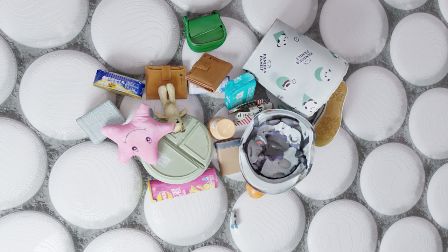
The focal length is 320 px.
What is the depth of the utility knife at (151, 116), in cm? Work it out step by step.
Opposite edges: (151, 107), (124, 142)
Physical span parallel to the image plane ≈ 13.7 cm
Span in the image = √((151 - 124)² + (142 - 107)²) = 44 px
Depth = focal length · physical span / span in the image = 320 · 13.7 / 44 = 99.6 cm
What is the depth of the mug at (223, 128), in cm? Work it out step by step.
Opposite edges: (207, 128), (235, 128)
Physical span parallel to the image plane ≈ 8.6 cm
Span in the image = 235 - 207 = 28 px
Depth = focal length · physical span / span in the image = 320 · 8.6 / 28 = 98.3 cm
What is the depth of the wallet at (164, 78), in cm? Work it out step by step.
Opposite edges: (145, 82), (187, 82)
Physical span parallel to the image plane ≈ 13.3 cm
Span in the image = 187 - 145 = 42 px
Depth = focal length · physical span / span in the image = 320 · 13.3 / 42 = 101.3 cm
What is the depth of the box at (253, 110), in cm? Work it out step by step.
Opposite edges: (233, 121), (269, 99)
Physical span parallel to the image plane ≈ 13.5 cm
Span in the image = √((269 - 233)² + (121 - 99)²) = 42 px
Depth = focal length · physical span / span in the image = 320 · 13.5 / 42 = 102.9 cm
